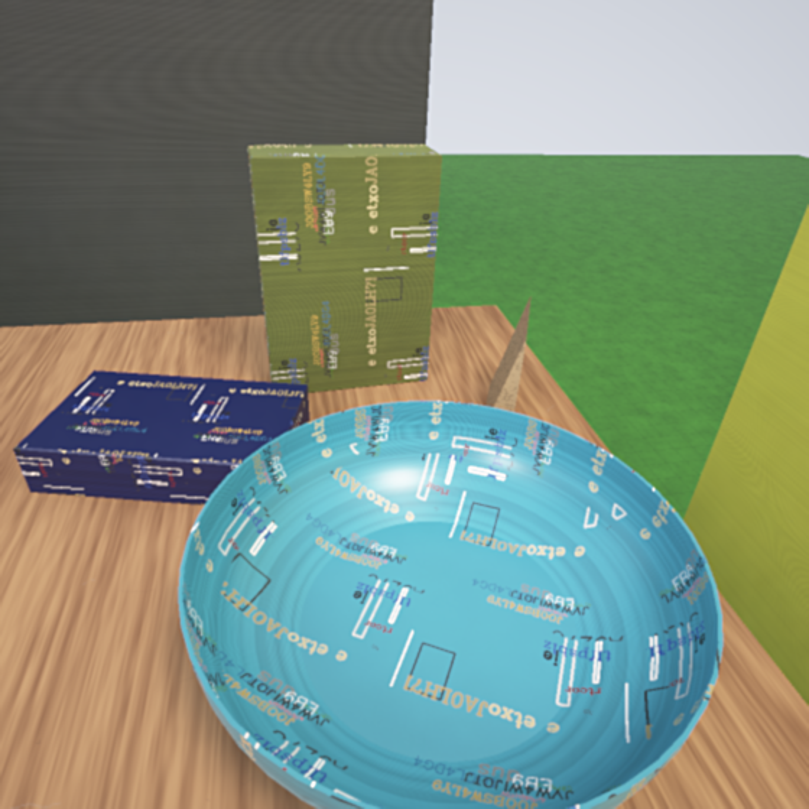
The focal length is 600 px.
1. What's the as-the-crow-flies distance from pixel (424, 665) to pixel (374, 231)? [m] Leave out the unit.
0.221
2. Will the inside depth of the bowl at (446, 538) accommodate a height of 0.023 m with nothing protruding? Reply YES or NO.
YES
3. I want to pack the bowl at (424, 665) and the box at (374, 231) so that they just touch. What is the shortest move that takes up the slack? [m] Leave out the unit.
0.089
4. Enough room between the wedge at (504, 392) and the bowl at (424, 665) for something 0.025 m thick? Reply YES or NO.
YES
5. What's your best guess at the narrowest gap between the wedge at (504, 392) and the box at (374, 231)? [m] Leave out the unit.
0.040
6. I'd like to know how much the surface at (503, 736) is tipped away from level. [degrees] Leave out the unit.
0
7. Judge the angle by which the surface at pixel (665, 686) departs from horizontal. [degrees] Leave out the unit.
49
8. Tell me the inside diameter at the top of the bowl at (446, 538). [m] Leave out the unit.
0.177
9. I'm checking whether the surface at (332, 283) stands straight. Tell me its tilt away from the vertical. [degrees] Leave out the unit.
0
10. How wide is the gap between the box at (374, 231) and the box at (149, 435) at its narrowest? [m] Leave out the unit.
0.026
